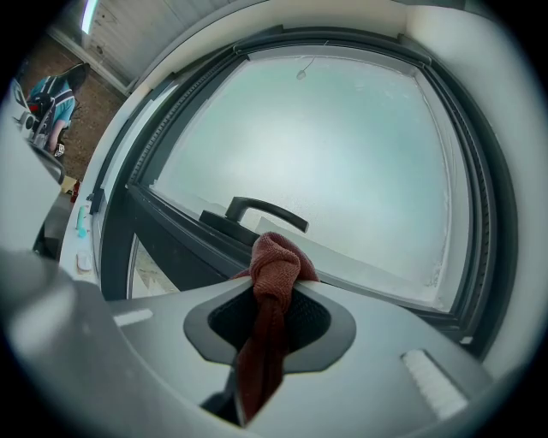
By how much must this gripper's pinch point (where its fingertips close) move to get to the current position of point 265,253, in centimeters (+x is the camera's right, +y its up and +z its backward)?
(0.0, 2.5, 1.5)

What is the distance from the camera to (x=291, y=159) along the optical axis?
22.6cm

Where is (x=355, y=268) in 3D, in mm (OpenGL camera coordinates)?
(119, -78, -164)

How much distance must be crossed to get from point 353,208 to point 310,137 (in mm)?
158

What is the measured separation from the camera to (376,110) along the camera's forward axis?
0.20m

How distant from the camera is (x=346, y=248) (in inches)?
6.84

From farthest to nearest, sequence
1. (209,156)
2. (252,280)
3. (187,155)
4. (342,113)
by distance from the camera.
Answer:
(187,155) → (209,156) → (342,113) → (252,280)

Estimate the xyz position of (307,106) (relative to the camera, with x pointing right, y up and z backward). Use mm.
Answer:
(78, 256, -248)

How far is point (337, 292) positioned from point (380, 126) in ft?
1.06

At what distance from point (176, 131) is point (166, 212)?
349 mm

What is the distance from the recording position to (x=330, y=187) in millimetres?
198

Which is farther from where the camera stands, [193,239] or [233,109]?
[233,109]

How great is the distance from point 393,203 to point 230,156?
32.6cm

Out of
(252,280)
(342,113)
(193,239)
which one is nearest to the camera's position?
(252,280)

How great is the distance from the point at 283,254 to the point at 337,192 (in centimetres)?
15.4

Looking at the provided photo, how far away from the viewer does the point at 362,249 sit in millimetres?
167

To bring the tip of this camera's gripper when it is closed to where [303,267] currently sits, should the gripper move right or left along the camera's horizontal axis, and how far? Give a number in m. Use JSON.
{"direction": "right", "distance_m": 0.029}

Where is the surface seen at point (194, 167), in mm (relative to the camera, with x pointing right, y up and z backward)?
(-207, 124, -294)

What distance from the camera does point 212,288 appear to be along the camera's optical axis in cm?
7.4

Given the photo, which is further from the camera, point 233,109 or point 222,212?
point 233,109

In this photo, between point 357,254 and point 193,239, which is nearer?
point 193,239

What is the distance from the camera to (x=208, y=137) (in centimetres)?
31.0

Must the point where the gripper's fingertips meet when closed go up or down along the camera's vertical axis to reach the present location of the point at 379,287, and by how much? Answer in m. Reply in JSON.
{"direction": "down", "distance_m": 0.056}

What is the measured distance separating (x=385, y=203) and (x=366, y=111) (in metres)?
0.22

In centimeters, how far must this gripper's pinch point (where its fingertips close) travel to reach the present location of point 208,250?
7.7

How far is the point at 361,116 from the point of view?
20.9cm

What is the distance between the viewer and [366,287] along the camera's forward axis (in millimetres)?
151
